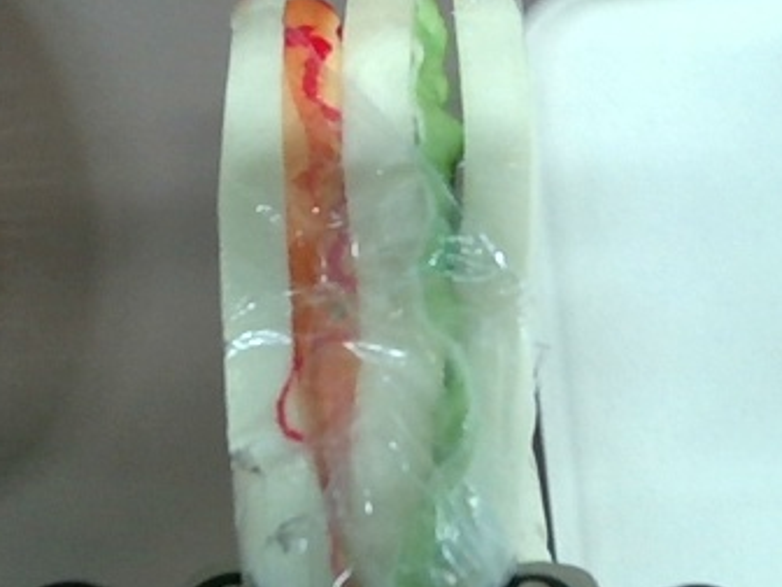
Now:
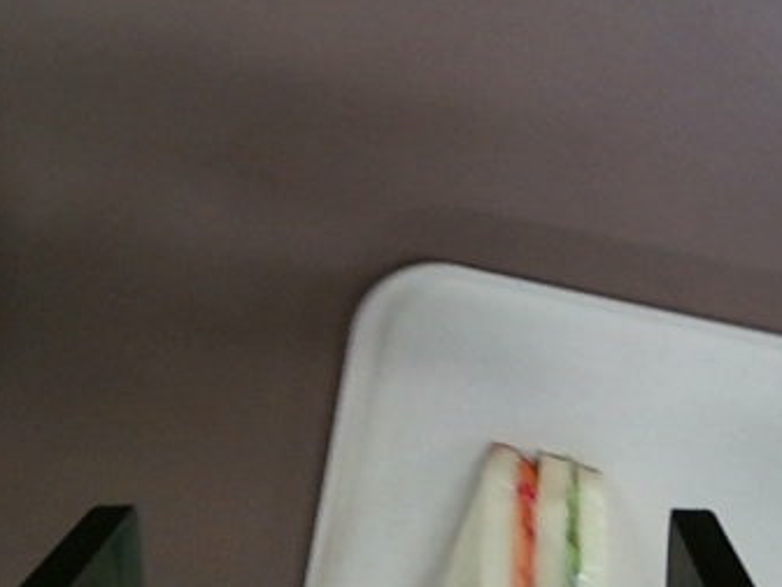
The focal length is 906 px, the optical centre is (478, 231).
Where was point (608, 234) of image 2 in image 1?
out of view
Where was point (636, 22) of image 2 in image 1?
out of view
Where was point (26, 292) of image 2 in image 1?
[151, 185]
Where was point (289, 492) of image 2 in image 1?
hidden
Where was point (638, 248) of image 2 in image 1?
out of view
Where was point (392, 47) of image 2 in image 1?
out of view
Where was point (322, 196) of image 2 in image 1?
out of view
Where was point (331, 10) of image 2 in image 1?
out of view
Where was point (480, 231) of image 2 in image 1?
out of view
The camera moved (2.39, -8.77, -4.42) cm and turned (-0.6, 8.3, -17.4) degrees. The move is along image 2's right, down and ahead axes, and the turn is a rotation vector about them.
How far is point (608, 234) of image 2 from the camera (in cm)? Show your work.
Same point in image 1: out of view, so can't triangulate
Depth by eye: about 34.1 cm
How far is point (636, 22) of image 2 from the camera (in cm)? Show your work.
Same point in image 1: out of view, so can't triangulate
Depth by eye: about 32.3 cm
